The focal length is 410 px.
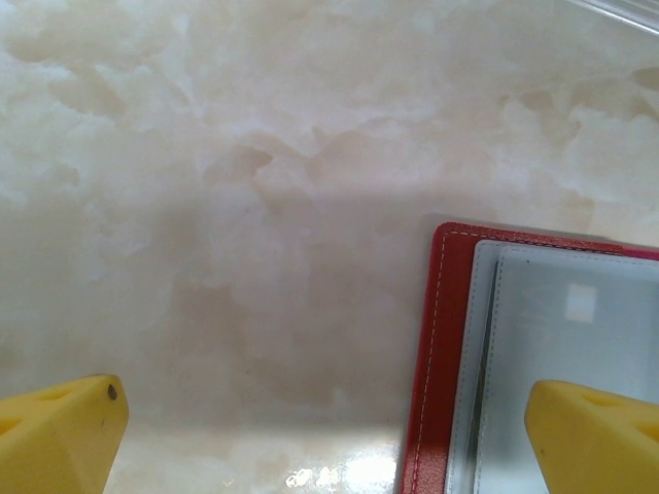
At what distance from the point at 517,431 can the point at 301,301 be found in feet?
0.263

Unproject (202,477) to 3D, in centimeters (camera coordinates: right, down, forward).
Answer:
(-4.0, 7.5, 13.3)

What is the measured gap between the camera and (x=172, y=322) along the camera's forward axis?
0.449 ft

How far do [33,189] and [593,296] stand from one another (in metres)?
0.193

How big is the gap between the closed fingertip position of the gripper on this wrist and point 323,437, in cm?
4.6

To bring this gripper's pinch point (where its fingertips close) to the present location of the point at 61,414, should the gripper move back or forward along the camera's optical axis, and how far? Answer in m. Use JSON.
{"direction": "back", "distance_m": 0.021}

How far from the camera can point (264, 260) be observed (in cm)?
13.6

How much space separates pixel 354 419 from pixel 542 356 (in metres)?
0.063

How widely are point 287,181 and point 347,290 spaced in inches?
1.64

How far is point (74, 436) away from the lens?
0.252 feet

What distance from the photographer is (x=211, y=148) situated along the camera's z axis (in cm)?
13.9

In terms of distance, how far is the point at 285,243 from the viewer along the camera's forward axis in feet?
0.446

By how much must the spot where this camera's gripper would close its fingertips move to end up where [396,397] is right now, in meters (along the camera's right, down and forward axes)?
(0.023, 0.013, 0.037)

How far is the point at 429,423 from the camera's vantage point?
0.128 metres

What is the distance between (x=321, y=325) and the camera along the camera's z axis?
134mm

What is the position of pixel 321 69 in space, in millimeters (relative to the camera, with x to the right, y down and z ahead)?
(0, -62, 139)

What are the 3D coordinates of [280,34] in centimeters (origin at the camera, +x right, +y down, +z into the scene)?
(-1.5, -7.5, 14.0)

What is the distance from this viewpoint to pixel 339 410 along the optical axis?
132mm

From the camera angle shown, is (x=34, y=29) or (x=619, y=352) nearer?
(x=619, y=352)

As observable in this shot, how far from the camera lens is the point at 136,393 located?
0.136 metres

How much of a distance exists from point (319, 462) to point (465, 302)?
70 mm

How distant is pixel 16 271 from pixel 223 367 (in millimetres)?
82

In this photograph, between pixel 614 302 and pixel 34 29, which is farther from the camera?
pixel 34 29

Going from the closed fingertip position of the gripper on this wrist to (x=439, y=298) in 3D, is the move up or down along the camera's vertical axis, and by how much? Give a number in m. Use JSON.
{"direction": "up", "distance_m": 0.019}
